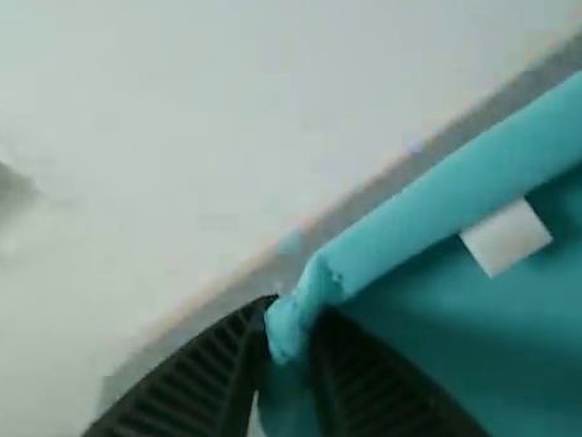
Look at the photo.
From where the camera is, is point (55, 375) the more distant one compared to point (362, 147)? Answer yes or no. yes
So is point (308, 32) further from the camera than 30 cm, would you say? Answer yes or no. yes
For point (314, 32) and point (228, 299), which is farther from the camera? point (228, 299)
